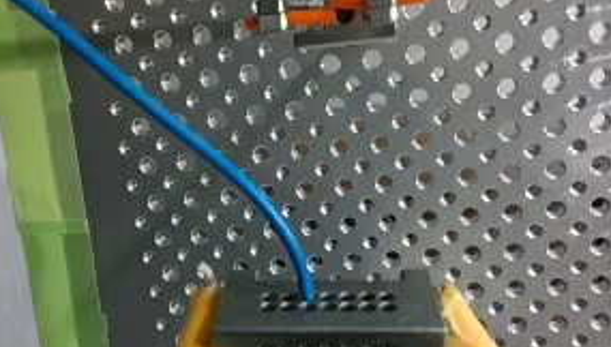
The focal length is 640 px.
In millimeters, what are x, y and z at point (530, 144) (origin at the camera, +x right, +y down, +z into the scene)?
(107, -14, 308)

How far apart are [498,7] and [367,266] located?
0.139m

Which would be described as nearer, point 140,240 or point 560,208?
point 560,208

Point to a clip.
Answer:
(326, 16)

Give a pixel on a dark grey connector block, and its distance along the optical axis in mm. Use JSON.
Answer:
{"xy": [333, 315], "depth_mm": 122}

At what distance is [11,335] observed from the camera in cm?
37.7

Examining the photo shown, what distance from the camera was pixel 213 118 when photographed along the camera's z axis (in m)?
0.328

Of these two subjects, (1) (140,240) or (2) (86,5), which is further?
(1) (140,240)

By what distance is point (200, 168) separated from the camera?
331 millimetres

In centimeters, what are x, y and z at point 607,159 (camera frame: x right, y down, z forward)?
(14.1, -0.6, 30.2)

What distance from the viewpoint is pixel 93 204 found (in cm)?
34.6

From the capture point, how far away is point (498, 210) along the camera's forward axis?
0.313m

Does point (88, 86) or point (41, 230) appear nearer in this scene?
point (88, 86)

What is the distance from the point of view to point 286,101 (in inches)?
12.48

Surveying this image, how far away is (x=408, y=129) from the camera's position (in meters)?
0.311

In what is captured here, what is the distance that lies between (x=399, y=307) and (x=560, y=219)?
0.214 metres

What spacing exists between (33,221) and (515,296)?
259mm

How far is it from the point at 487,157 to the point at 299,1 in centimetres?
11.6

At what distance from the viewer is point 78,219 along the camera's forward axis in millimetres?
349

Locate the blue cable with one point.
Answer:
[183, 131]
